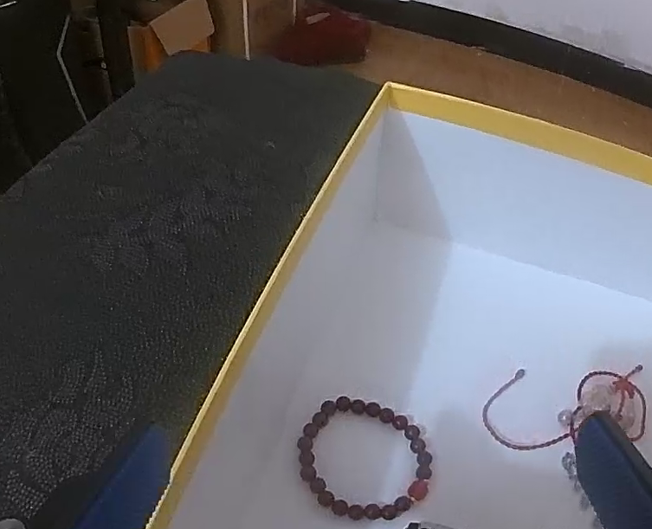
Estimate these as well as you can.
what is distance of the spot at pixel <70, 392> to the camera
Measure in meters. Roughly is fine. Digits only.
0.26
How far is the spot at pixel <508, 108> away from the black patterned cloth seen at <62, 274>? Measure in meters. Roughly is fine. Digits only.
1.22
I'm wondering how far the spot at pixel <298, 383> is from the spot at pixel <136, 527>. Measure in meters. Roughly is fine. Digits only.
0.18
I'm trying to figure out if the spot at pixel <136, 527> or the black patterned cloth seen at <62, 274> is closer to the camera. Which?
spot at pixel <136, 527>
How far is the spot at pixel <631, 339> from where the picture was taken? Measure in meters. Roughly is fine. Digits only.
0.29
